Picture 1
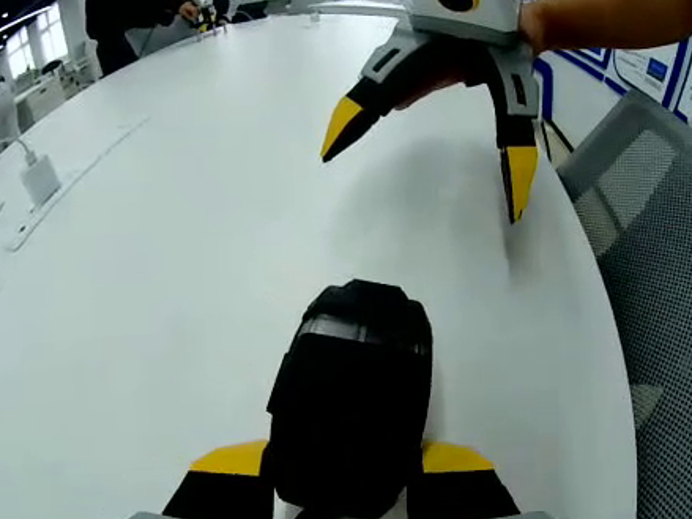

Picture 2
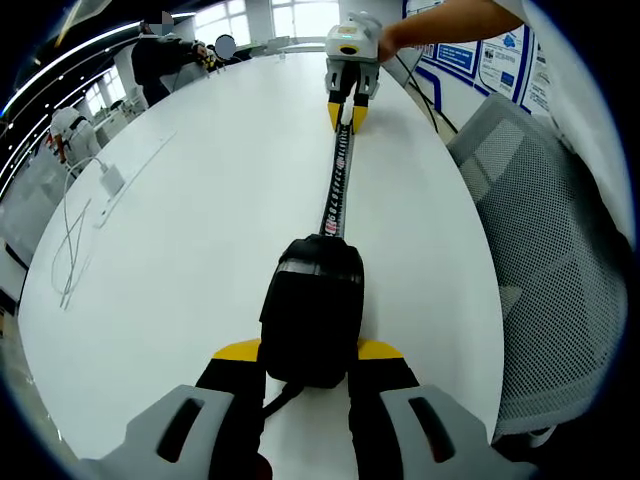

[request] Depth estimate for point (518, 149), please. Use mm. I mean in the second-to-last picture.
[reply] 183 mm.
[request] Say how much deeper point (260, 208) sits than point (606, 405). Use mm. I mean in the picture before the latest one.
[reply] 113 mm.
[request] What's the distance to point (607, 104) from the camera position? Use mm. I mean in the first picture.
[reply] 1548 mm.
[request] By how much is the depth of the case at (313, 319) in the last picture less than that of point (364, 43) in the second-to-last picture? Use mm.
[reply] 709 mm.
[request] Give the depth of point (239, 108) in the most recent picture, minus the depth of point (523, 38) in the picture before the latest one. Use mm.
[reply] 235 mm.
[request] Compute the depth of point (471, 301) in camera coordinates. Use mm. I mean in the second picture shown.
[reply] 162 mm.
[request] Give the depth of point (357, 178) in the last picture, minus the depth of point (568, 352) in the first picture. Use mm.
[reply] 68 mm.
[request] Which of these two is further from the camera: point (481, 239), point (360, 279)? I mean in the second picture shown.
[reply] Point (481, 239).
